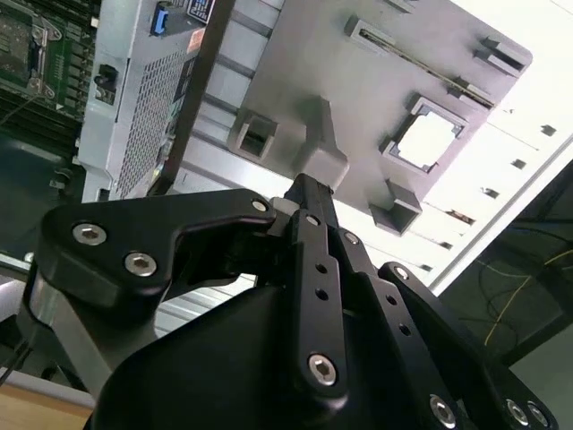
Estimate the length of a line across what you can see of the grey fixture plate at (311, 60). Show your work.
Actual span ≈ 21.4 cm
Opposite edges: (269, 44), (471, 136)
Span in the image = sqrt((471 - 269)^2 + (136 - 44)^2) = 222 px
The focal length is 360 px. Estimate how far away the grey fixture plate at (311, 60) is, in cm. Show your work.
Depth = focal length * actual span / span in the image = 360 * 21.4 / 222 = 34.7 cm
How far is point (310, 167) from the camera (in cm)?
22.4
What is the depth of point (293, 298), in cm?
7.8
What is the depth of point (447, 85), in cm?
32.5
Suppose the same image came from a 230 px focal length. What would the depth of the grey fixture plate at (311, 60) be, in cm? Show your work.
Depth = focal length * actual span / span in the image = 230 * 21.4 / 222 = 22.2 cm
